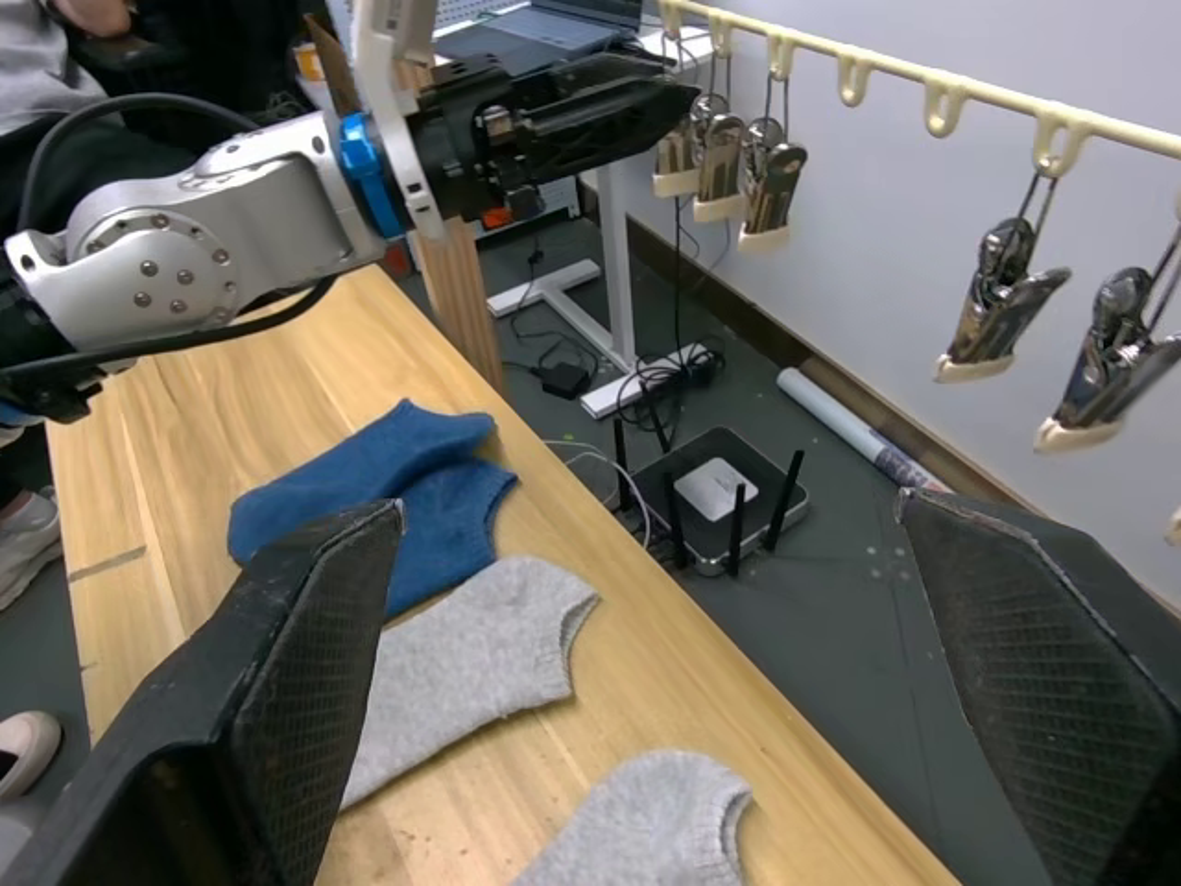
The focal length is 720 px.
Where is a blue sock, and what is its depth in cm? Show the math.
Pixel: (366, 469)
Edge pixels: (229, 542), (458, 415)
Size in the image = √((458 - 229)² + (542 - 415)²) = 262 px
Real size ≈ 16.5 cm
Depth = focal length · real size / size in the image = 720 · 16.5 / 262 = 45.3 cm
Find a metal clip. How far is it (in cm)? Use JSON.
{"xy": [1121, 364], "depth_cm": 20.7}
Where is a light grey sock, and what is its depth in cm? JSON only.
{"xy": [482, 656], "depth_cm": 36.9}
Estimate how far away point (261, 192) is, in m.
0.27
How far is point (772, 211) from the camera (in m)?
0.29
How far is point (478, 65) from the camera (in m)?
0.28
